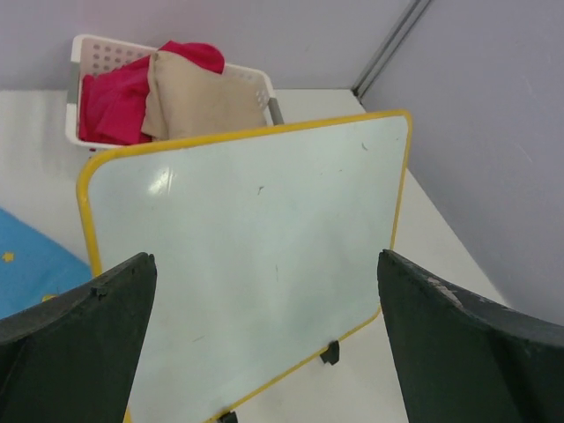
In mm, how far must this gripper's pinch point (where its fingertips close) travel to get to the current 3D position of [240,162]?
155

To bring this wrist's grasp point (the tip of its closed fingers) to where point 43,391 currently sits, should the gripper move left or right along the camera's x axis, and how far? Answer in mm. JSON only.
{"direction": "left", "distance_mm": 40}

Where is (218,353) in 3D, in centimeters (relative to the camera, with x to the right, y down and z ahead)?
(-5.8, 12.9, 34.2)

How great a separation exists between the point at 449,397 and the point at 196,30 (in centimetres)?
63.5

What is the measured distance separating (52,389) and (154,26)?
598mm

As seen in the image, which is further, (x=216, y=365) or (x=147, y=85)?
(x=147, y=85)

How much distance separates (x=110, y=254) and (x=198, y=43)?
0.43 metres

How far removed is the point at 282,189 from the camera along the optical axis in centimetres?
32.9

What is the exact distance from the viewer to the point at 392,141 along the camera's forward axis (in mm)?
413

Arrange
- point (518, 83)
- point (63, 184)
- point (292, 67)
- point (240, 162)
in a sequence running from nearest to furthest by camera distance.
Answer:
point (240, 162) < point (63, 184) < point (518, 83) < point (292, 67)

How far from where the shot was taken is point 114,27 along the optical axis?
1.750 ft

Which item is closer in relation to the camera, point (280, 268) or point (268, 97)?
point (280, 268)

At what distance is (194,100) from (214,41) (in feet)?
0.67

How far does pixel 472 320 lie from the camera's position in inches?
3.27

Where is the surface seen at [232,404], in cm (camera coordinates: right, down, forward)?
(-5.1, 19.4, 37.9)

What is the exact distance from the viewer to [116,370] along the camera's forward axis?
10.7cm

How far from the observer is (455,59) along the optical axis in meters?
0.76

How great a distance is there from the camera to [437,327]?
3.79 inches

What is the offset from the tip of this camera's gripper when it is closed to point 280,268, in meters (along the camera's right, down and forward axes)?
(0.005, 0.035, 0.212)

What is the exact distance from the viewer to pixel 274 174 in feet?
1.04

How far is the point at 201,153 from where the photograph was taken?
10.48 inches

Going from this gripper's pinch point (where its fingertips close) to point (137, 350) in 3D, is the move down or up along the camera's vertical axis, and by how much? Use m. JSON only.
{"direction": "down", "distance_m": 0.027}

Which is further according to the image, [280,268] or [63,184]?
[63,184]

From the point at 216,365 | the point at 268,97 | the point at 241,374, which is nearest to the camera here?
the point at 216,365

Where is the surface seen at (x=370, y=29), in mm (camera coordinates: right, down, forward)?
(184, -380, 798)

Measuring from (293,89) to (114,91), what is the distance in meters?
0.44

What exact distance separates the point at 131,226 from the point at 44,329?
181 millimetres
